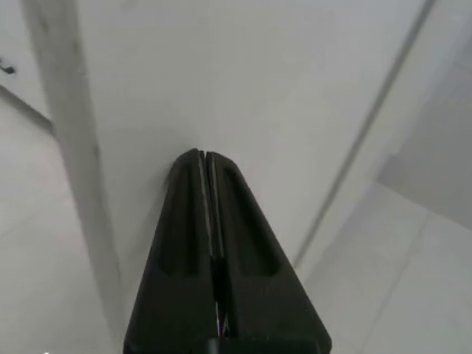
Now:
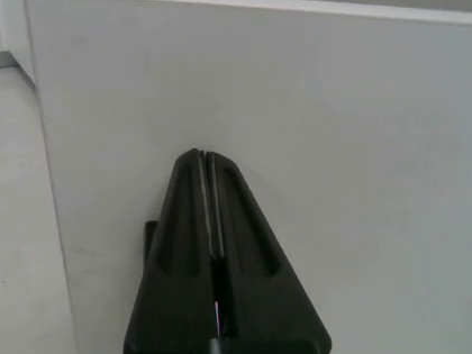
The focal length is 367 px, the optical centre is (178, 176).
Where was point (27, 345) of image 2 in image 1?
out of view
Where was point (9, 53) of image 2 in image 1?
out of view
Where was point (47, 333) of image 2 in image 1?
out of view
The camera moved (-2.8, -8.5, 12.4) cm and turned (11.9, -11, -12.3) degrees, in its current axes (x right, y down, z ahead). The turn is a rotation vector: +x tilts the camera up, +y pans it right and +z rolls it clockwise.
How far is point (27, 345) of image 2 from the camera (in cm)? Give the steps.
Match in image 1: out of view, so can't triangulate
Depth ~ 79.7 cm
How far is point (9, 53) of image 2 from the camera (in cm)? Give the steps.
Match in image 1: out of view, so can't triangulate
Depth ~ 171.9 cm
